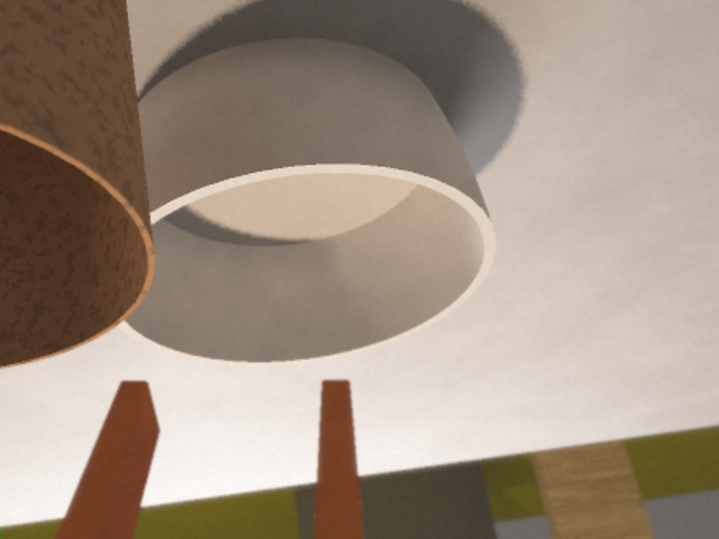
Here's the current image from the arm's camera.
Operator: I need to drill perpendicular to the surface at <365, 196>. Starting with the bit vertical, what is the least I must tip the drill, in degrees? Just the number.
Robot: 0
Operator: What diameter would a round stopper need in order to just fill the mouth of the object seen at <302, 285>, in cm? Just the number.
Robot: 13
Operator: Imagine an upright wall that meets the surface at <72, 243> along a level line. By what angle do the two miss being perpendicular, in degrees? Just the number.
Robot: 87
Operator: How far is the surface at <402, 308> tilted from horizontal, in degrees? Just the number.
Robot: 87
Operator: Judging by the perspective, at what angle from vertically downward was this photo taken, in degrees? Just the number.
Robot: 61
